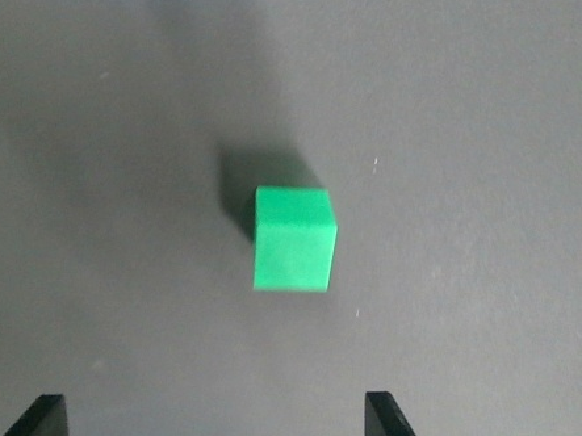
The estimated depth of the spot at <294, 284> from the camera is 232 millimeters.
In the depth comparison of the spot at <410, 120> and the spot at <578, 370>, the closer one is the spot at <410, 120>.
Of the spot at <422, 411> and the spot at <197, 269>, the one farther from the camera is the spot at <422, 411>.
